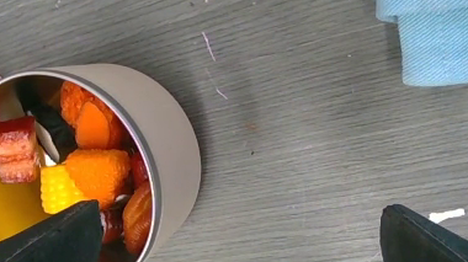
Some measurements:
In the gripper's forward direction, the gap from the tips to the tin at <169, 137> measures 0.075 meters.
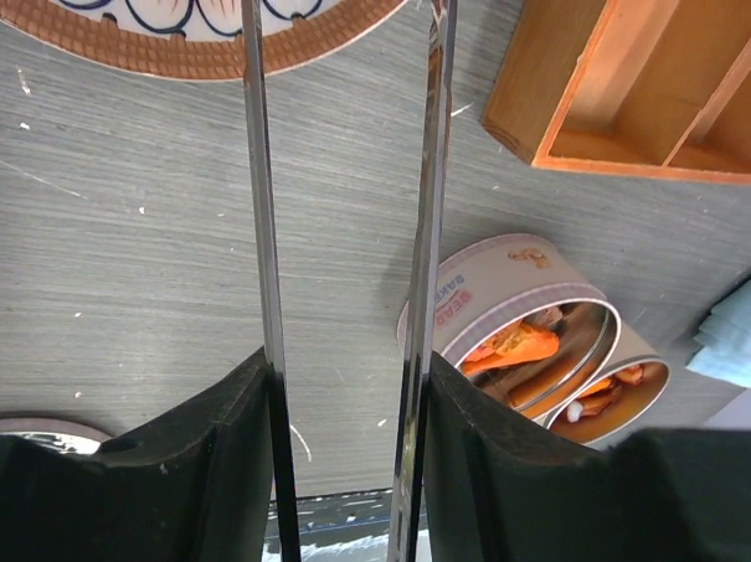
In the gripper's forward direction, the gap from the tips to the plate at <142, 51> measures 0.082 meters.
